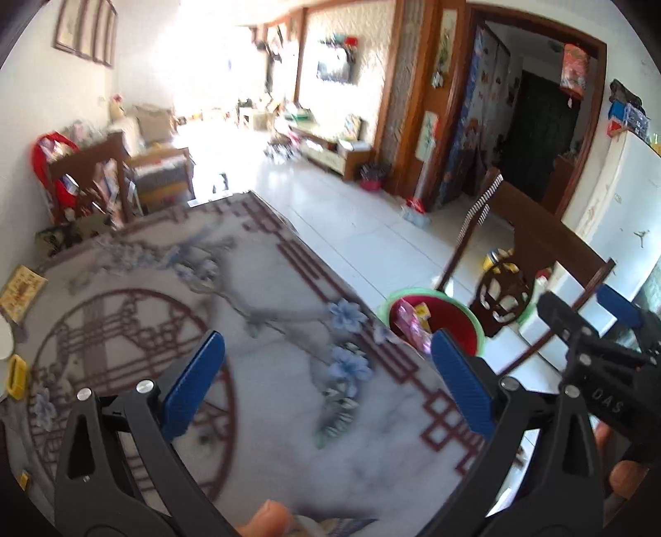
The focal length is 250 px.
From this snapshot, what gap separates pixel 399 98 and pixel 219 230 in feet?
7.67

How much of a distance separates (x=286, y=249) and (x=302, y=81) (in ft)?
12.98

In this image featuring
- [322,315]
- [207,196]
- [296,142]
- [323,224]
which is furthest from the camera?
[296,142]

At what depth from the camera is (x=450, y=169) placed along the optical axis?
2.19 meters

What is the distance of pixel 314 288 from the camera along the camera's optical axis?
1.419ft

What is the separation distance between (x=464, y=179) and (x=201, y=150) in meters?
3.60

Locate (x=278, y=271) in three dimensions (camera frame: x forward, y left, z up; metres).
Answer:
(0.453, 0.091, -0.022)

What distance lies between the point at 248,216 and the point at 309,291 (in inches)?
10.72

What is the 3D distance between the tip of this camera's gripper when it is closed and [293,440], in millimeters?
211

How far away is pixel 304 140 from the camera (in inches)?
119.43

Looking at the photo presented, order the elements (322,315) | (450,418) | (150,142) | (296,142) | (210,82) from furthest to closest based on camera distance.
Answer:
(210,82) > (296,142) > (150,142) > (322,315) > (450,418)

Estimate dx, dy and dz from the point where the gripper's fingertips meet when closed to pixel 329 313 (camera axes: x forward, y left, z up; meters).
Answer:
(0.264, -0.001, -0.051)

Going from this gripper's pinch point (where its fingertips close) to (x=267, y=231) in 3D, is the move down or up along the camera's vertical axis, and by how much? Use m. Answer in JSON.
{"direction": "up", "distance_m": 0.095}

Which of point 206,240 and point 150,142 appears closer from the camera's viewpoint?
point 206,240

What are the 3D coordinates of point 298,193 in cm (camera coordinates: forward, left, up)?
(235.1, 29.2, 63.0)

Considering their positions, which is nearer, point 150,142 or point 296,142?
point 150,142

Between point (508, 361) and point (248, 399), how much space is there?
1.51m

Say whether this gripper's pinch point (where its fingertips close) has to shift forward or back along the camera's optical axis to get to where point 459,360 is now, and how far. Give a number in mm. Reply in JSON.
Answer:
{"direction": "back", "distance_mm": 47}

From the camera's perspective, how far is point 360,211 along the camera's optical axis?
7.224ft

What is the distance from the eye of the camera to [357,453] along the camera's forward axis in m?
0.23

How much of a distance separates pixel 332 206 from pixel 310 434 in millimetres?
2088

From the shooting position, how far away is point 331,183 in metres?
2.62

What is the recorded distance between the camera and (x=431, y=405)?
0.928ft

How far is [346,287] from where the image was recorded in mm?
443

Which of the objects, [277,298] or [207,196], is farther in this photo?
[207,196]

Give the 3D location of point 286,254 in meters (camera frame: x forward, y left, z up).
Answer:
(0.491, 0.083, 0.010)

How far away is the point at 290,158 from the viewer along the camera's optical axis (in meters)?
3.14
